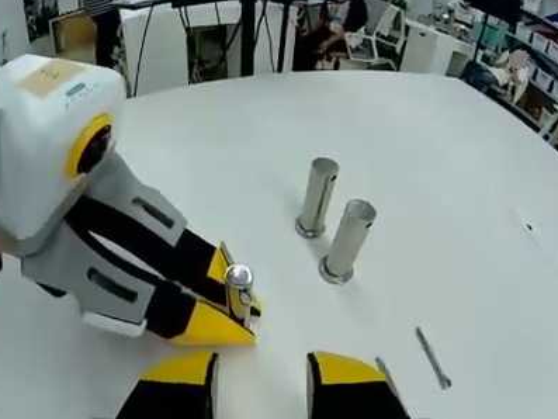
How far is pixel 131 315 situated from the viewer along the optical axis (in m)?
0.117

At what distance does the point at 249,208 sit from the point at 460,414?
0.783 feet

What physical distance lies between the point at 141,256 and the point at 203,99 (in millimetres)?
327

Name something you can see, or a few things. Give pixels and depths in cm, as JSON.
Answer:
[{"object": "held pin", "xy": [238, 288], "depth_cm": 13.3}]

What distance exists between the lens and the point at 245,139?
34.0 cm

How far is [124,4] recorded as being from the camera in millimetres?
375

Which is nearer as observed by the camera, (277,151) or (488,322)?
(488,322)

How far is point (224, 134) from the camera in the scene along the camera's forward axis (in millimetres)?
345

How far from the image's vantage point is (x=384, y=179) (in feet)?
1.027

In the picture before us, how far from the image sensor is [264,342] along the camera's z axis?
0.174 meters

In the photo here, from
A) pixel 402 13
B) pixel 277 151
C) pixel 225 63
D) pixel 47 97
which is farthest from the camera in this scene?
pixel 402 13

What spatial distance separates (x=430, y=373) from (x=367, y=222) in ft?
0.382

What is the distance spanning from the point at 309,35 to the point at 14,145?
2.294 m

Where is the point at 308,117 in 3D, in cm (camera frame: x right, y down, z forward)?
(4.3, -12.7, 39.9)

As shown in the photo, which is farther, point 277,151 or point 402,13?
point 402,13

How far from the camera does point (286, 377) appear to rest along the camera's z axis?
0.158 meters

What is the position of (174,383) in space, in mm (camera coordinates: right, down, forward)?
(-33, 57, 82)

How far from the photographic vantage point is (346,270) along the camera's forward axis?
207mm
